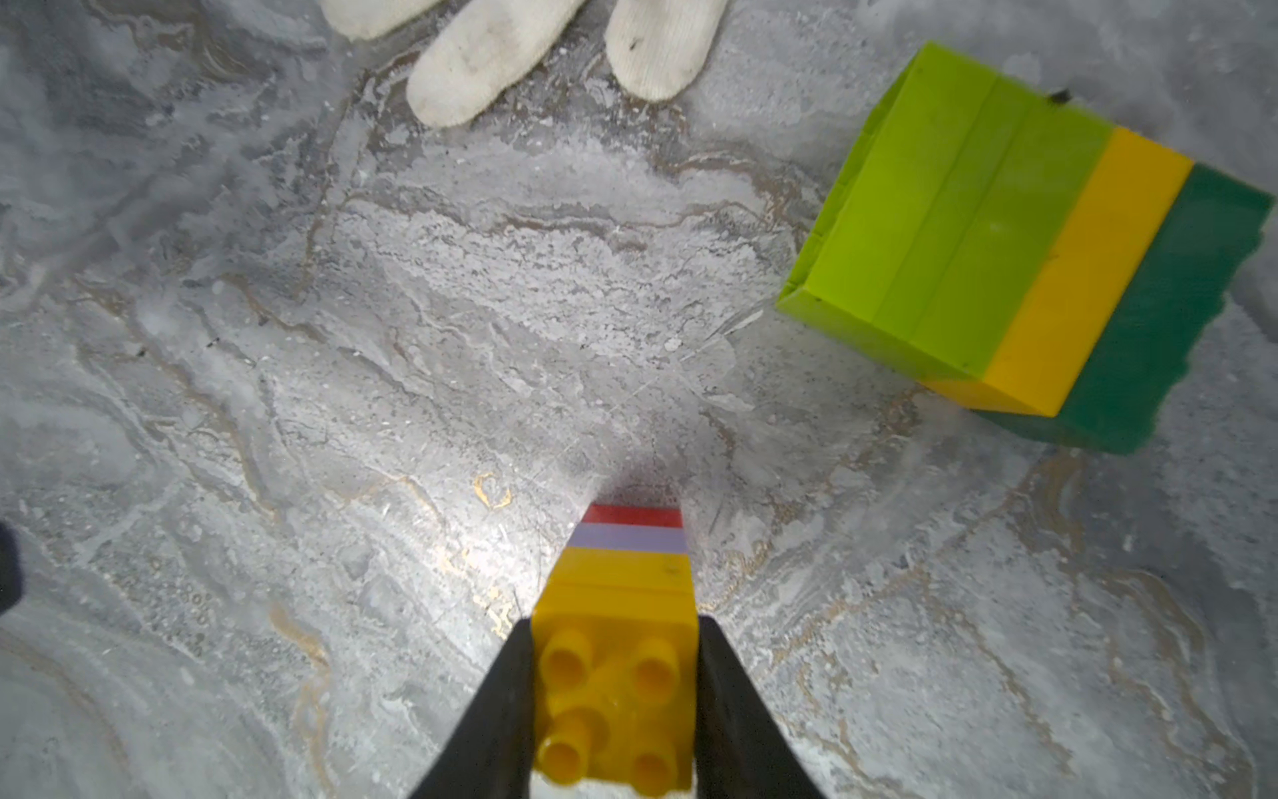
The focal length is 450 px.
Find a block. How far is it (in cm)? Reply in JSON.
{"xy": [614, 614], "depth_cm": 8.4}
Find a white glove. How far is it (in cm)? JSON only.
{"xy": [499, 34], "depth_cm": 14.2}
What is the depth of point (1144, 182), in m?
0.102
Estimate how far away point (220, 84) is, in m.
0.150
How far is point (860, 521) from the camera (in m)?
0.139
